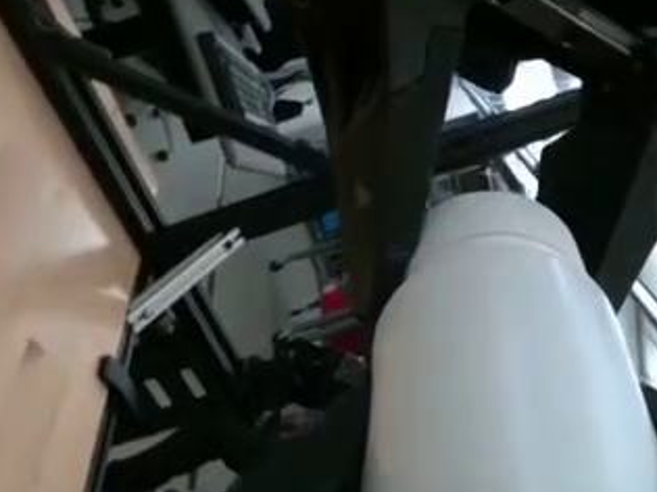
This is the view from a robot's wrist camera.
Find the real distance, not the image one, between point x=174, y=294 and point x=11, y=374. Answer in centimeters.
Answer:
25
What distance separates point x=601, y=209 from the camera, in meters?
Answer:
0.14
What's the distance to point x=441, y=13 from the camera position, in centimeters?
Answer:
12
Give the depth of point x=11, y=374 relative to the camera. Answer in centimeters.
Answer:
45
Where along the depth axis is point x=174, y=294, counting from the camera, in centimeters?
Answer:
70
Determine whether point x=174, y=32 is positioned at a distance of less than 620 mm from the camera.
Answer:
no
